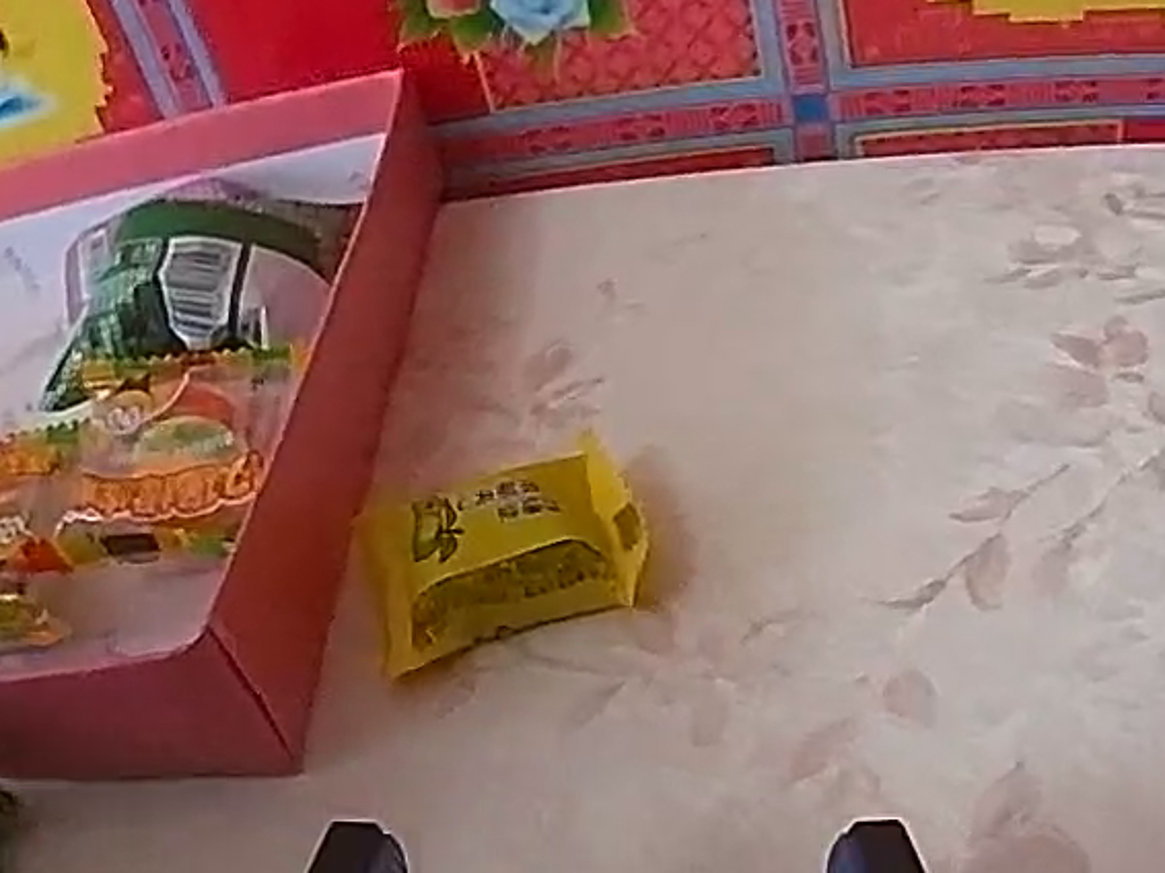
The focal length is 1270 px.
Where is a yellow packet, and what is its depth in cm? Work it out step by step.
Position in the image: (511, 550)
Endpoints: (375, 597), (642, 512)
Size in pixels = sqrt((642 - 375)^2 + (597 - 512)^2) = 280 px
Real size: about 4.4 cm
Depth = focal length * real size / size in pixels = 1270 * 4.4 / 280 = 20.0 cm
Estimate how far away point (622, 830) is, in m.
0.171
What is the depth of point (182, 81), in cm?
28.4
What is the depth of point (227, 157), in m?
0.295
